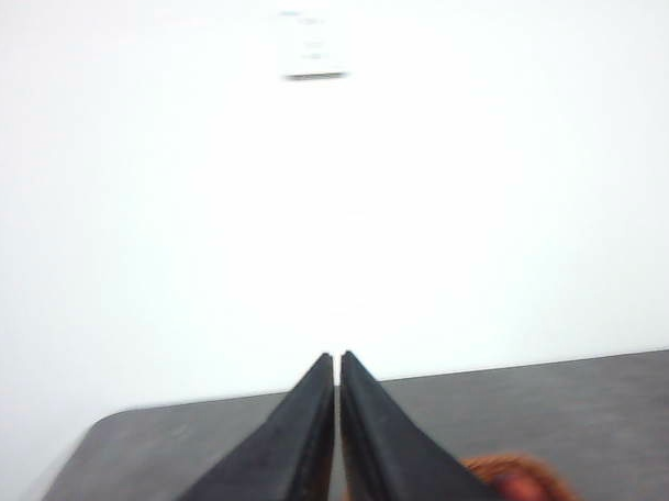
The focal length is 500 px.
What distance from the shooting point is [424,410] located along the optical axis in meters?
0.69

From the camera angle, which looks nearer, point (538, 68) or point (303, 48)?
point (303, 48)

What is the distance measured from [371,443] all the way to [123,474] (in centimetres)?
63.3

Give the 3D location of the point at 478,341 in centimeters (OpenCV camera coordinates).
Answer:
(22.7, 14.3, 78.8)

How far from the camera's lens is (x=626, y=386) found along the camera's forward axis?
0.73m

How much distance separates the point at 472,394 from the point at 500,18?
0.54 m

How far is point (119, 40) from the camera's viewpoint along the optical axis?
25.61 inches

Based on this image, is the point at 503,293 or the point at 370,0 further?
the point at 503,293

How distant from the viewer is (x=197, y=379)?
2.418 feet

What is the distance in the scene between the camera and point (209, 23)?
2.153 ft

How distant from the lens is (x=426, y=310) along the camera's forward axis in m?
0.76

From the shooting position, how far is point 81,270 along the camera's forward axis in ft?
2.27

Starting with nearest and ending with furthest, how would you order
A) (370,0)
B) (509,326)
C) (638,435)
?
(638,435), (370,0), (509,326)

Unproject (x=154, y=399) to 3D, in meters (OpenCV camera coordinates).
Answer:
(-0.263, 0.217, 0.735)

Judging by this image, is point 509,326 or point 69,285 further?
point 509,326

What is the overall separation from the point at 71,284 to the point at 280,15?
461 millimetres

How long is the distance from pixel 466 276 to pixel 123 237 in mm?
500

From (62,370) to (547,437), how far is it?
0.65 meters

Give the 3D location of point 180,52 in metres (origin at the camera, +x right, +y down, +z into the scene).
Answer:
(-0.202, -0.262, 0.660)

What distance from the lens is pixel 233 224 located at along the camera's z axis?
70.5 cm

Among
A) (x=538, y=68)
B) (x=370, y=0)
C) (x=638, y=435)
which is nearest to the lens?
(x=638, y=435)

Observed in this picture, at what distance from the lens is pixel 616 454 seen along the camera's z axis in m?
0.58

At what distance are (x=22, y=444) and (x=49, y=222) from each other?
12.76 inches
